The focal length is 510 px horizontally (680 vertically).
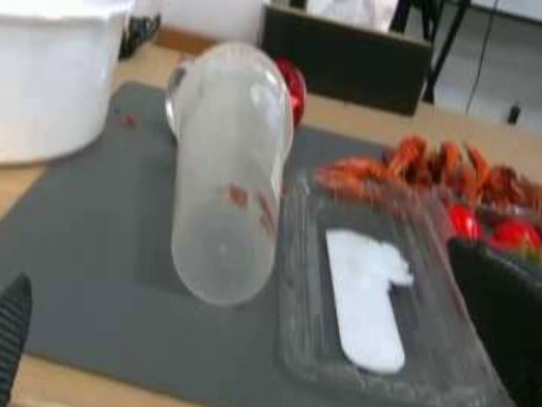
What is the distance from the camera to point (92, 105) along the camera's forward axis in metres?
0.393

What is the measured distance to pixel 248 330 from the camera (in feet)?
0.913

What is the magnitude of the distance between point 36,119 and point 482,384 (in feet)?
1.015

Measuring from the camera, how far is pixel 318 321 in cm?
29.6

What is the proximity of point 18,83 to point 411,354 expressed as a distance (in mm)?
283

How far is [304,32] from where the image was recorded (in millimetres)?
702

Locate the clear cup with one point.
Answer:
(230, 183)

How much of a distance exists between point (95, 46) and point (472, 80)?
9.224 ft

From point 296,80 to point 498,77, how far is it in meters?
2.652

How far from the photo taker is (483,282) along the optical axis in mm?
112

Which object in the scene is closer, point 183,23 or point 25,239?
point 25,239

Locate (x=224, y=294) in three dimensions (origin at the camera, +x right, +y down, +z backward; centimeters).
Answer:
(-2.7, 3.9, -28.6)

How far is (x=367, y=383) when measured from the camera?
251 millimetres

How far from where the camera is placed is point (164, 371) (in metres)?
0.238

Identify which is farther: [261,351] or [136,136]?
[136,136]

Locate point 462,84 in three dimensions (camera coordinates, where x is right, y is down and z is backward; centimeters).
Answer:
(100.6, -47.5, -289.3)

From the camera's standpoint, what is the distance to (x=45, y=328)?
0.238 meters

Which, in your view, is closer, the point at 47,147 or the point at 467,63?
the point at 47,147
